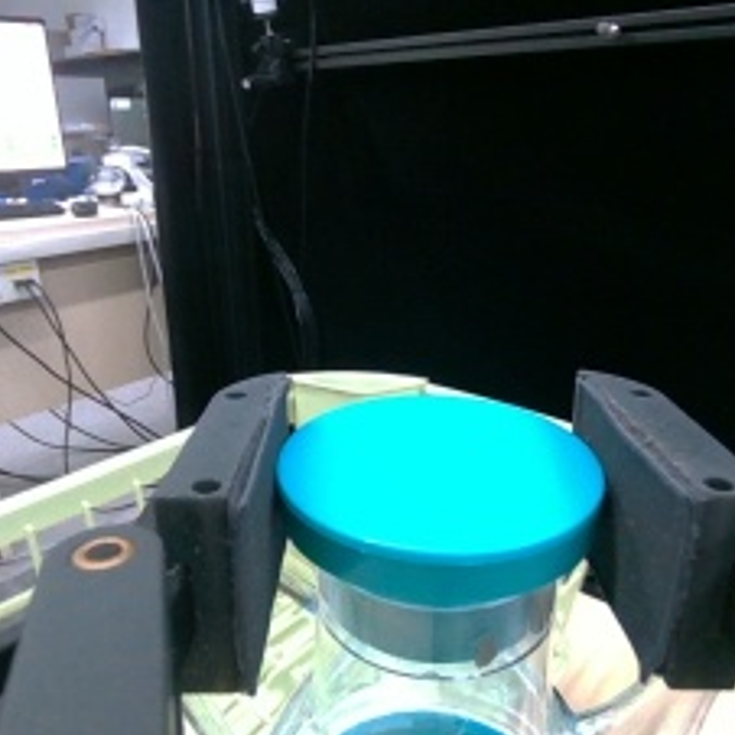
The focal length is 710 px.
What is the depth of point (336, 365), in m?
1.406
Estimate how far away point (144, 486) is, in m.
0.394
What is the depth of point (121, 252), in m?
1.636
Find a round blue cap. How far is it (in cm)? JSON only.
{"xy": [440, 486], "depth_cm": 8.2}
